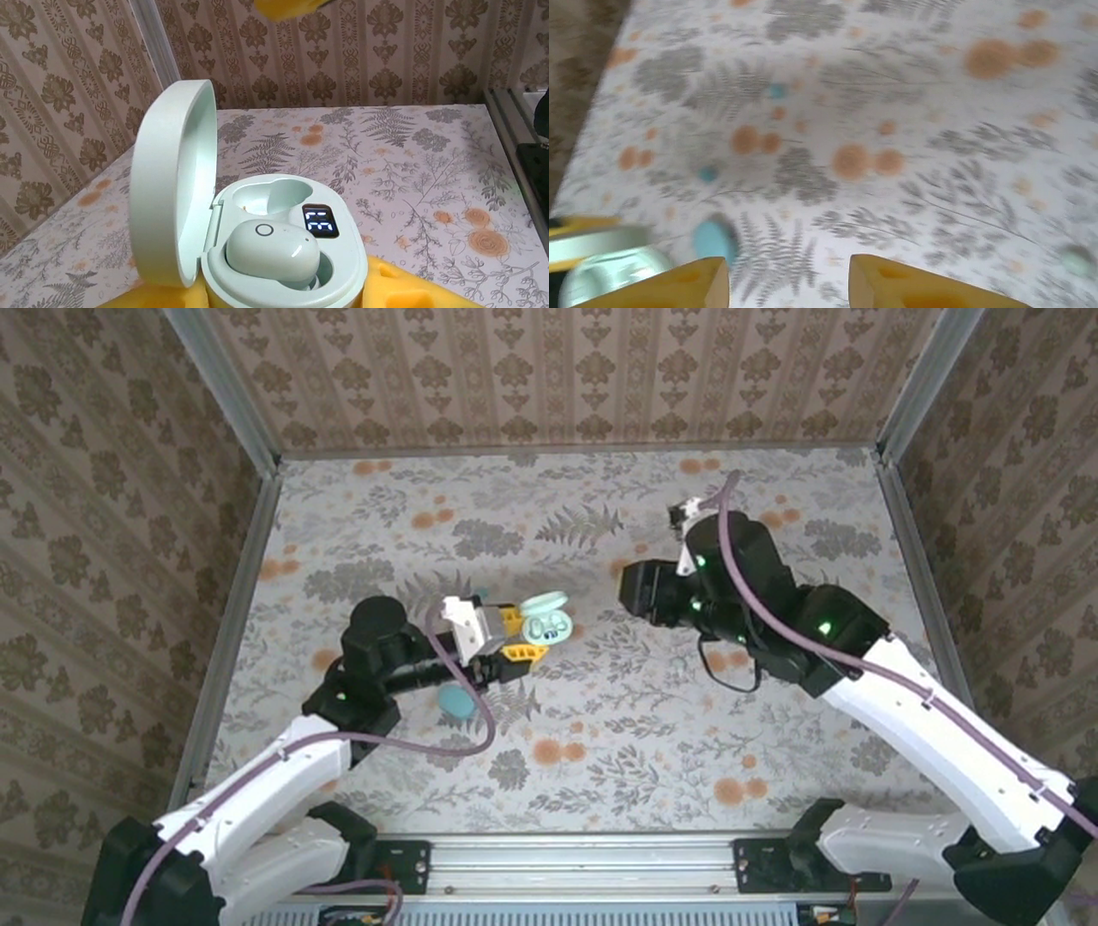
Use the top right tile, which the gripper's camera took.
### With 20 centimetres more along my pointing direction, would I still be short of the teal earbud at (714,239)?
Yes

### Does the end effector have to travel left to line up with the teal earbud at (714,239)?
Yes

